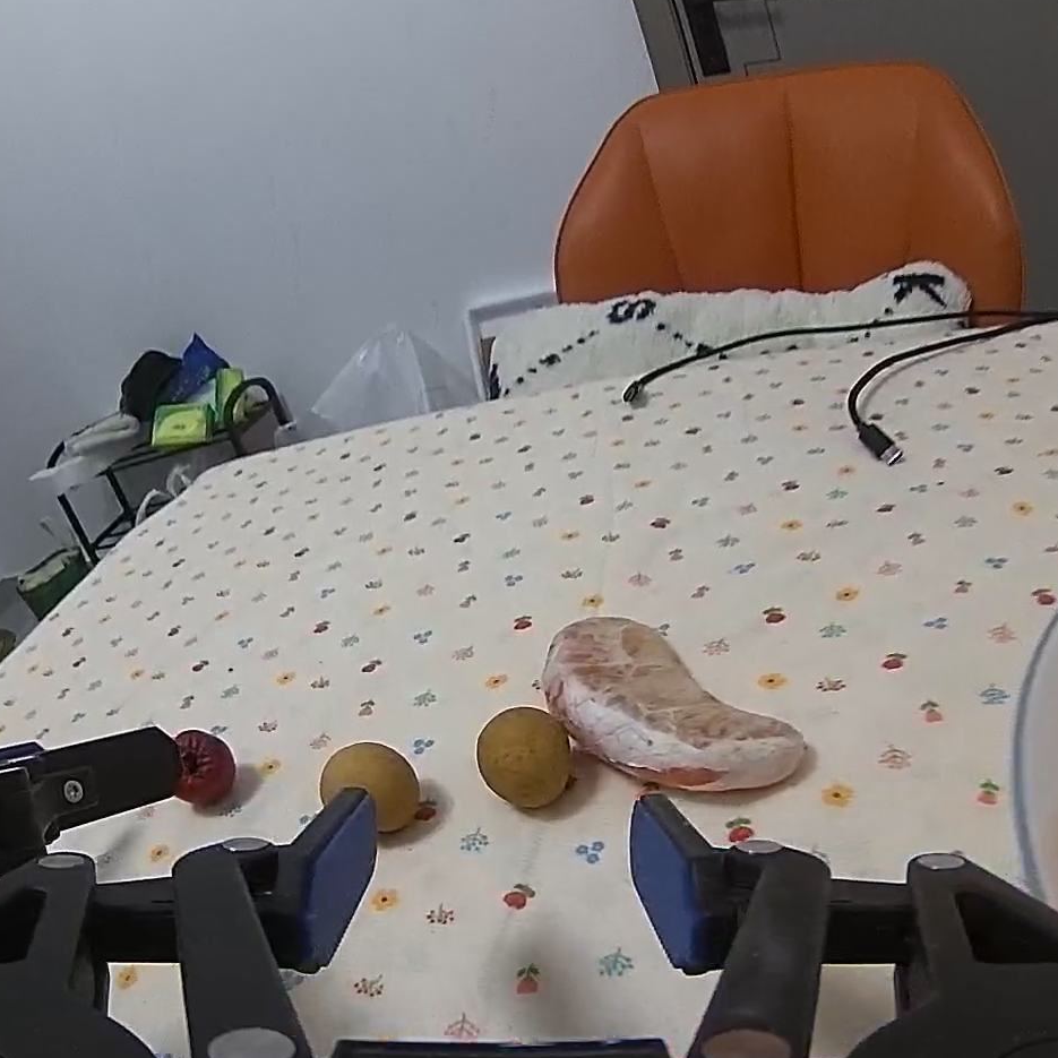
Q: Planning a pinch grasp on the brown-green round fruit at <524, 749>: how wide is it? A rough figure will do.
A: 25 mm
